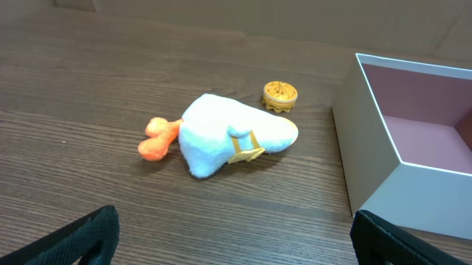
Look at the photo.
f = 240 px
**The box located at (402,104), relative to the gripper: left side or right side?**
Right for the box located at (402,104).

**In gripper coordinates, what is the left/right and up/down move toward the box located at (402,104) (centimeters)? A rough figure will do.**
You'd move 25 centimeters right and 5 centimeters down.

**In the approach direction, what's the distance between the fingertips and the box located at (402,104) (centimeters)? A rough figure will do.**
27 centimeters along the approach axis.

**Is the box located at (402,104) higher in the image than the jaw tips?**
Yes.

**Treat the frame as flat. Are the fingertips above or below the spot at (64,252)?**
The fingertips appear above the spot at (64,252) in the frame.

